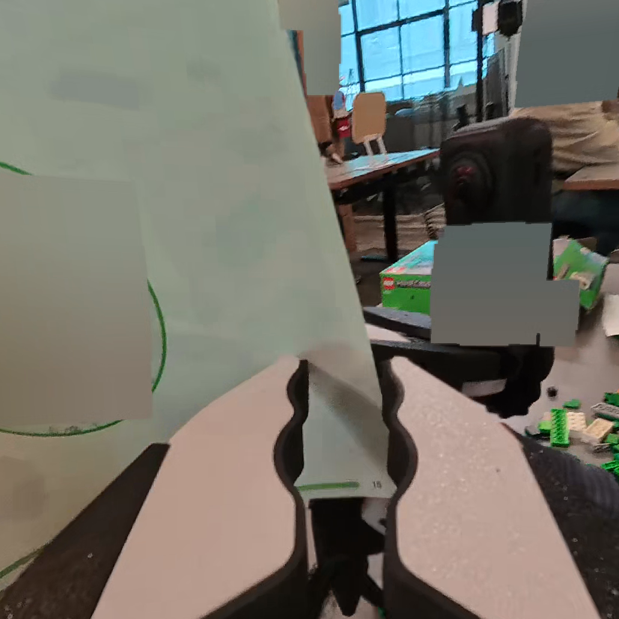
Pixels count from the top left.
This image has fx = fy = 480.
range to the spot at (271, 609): 64 mm
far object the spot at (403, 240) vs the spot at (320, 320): the spot at (403, 240)
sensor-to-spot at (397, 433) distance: 95 mm
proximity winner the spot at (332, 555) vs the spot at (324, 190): the spot at (324, 190)
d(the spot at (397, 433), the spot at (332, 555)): 98 mm
